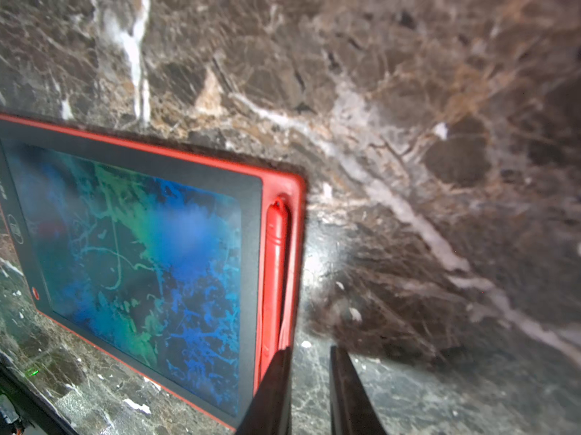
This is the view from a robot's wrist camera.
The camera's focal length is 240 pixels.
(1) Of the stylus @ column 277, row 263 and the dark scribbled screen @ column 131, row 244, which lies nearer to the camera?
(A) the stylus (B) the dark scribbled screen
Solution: (A)
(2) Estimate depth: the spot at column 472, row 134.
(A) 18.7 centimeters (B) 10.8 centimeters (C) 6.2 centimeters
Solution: (C)
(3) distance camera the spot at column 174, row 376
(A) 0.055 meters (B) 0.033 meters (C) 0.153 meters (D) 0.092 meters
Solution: (C)
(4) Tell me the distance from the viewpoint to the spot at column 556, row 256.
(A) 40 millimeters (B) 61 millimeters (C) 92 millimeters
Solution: (B)
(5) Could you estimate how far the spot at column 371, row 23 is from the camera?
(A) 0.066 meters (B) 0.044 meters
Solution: (A)
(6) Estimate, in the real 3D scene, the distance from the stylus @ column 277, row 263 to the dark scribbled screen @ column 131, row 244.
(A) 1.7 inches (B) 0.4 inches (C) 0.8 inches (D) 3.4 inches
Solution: (D)
